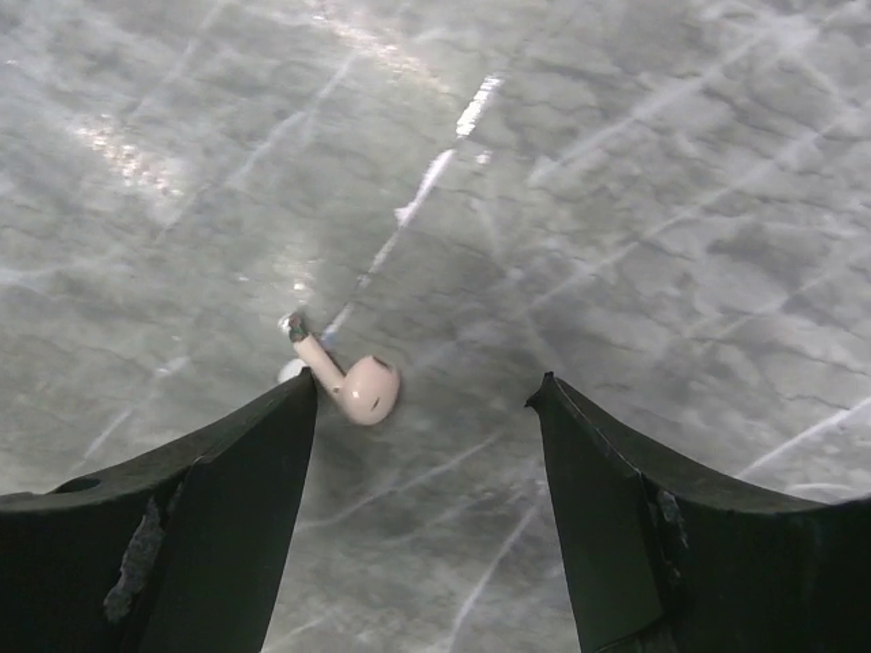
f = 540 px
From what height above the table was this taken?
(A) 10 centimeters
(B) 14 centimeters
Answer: (B)
